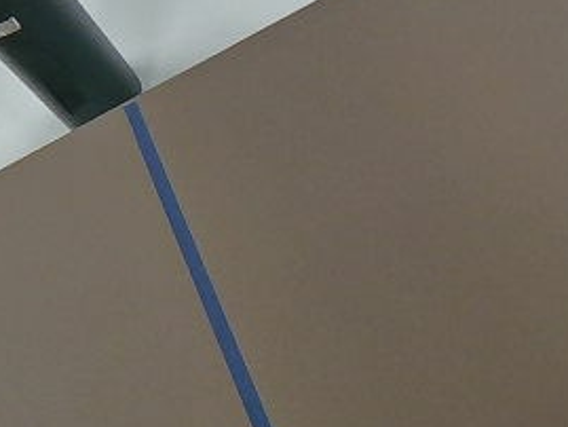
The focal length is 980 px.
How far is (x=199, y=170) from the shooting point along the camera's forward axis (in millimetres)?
648

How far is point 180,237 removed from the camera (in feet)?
2.069

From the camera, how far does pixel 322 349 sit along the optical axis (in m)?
0.570

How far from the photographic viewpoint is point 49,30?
0.701 m

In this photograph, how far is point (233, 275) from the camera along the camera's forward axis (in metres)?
0.608

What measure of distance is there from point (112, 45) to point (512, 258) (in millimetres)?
387

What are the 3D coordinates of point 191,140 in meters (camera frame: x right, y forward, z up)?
(-0.061, 0.660, 0.048)

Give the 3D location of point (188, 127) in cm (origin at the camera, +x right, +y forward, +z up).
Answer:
(-6.3, 66.5, 5.7)

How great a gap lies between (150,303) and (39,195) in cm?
12.2

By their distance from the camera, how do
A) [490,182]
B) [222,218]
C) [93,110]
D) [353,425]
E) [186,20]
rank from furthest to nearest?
[186,20]
[93,110]
[222,218]
[490,182]
[353,425]

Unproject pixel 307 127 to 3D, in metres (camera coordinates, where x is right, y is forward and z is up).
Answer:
(0.015, 0.637, 0.055)

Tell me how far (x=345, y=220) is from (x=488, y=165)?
0.094m

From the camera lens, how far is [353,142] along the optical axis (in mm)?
622

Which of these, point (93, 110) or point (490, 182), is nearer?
point (490, 182)

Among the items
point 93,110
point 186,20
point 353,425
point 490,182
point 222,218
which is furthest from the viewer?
point 186,20

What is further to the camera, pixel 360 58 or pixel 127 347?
pixel 360 58

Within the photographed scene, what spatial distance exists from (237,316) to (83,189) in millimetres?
150

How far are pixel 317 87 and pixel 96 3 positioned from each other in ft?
1.034

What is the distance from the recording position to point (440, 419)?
53.2 centimetres

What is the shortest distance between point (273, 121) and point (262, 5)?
21.0 centimetres

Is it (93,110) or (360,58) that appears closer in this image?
(360,58)

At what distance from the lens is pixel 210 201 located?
63.5cm

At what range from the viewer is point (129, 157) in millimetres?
668
